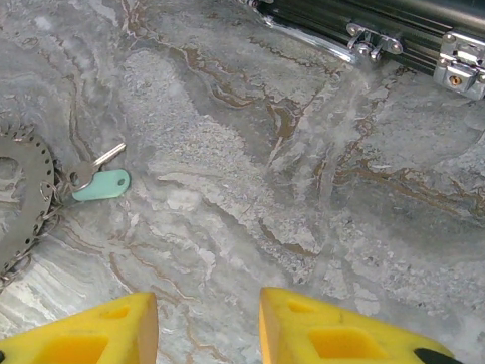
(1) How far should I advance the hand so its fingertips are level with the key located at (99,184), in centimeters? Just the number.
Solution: 18.8
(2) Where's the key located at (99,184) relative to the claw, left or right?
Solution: left
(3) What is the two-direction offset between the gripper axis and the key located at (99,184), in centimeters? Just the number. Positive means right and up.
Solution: -7.8, -6.9
